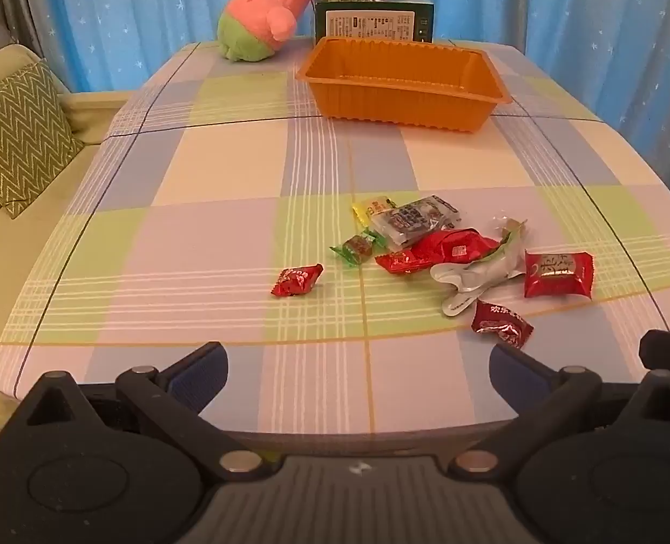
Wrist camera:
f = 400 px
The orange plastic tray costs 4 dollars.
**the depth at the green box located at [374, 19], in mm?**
~579 mm

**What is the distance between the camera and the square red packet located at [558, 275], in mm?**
~299 mm

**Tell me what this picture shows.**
A two-fingered gripper faces a table with a checked cloth, where wrapped snacks lie in front of an orange plastic tray, with a plush toy and a box at the back.

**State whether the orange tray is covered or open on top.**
Open on top

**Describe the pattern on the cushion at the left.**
The cushion has a zigzag pattern of light lines on green.

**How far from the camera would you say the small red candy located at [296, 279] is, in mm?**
~319 mm

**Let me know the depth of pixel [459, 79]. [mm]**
~583 mm

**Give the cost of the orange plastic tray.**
The orange plastic tray costs 4 dollars.

